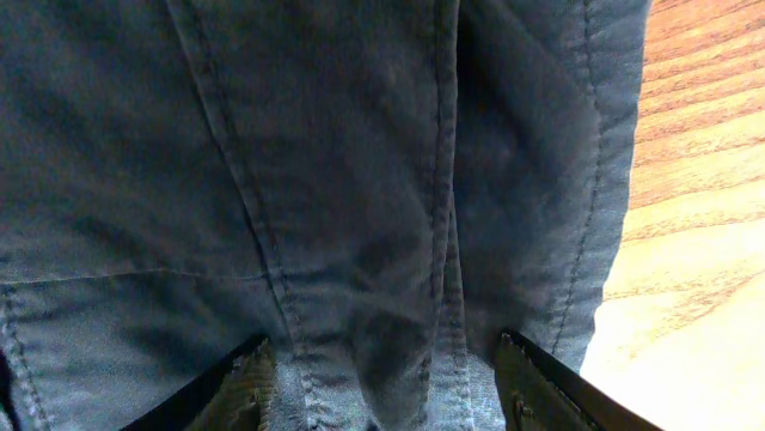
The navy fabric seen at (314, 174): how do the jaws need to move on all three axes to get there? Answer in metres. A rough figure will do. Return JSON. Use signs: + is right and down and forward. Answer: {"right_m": -0.01, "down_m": -0.04, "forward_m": 0.01}
